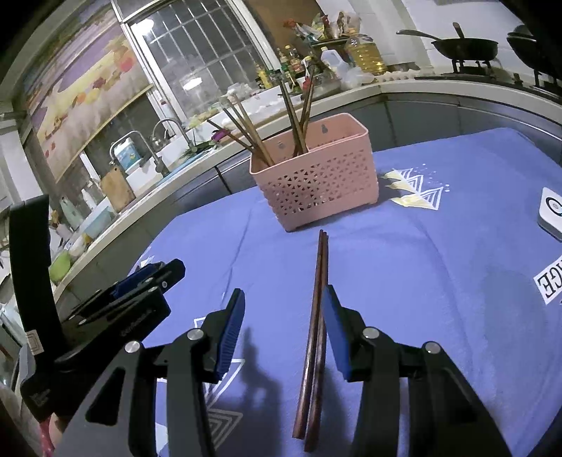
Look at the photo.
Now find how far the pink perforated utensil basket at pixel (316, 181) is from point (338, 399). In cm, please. About 24.3 centimetres apart.
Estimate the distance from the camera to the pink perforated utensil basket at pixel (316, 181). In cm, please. Roughly 26.8 centimetres.
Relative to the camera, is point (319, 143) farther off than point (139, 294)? Yes
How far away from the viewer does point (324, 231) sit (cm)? Estimated at 29.0 centimetres.
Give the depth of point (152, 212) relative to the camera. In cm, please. About 71.9 centimetres.
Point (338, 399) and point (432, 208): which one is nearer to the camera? The closer one is point (338, 399).
